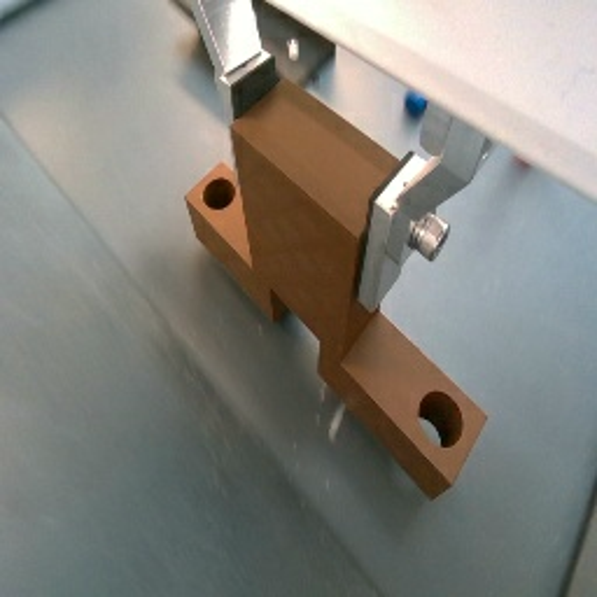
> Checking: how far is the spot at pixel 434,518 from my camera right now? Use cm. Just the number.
18.2
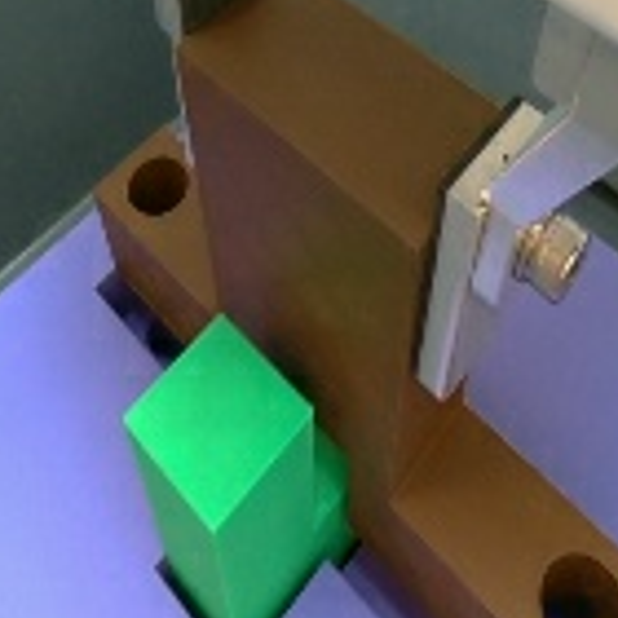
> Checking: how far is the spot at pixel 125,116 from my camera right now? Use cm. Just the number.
33.9
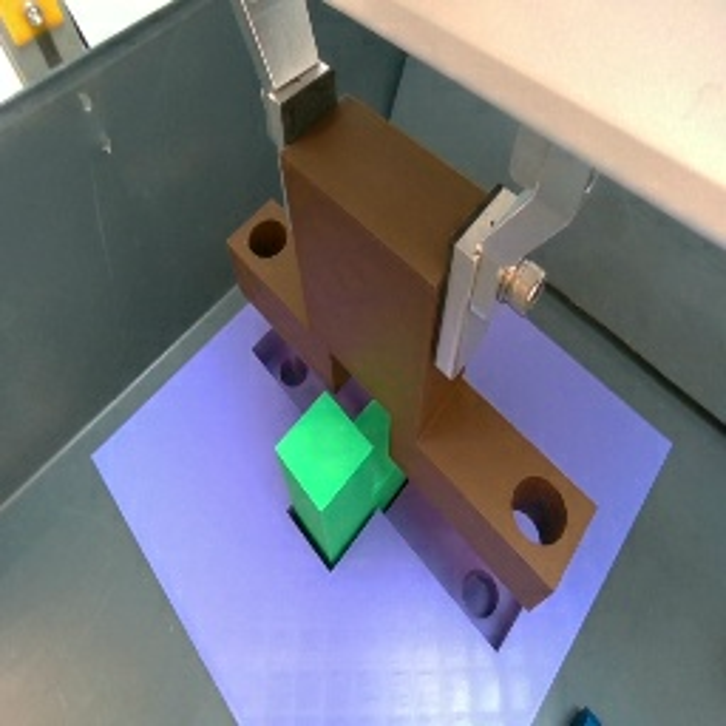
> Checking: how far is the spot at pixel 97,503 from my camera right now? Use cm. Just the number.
29.0
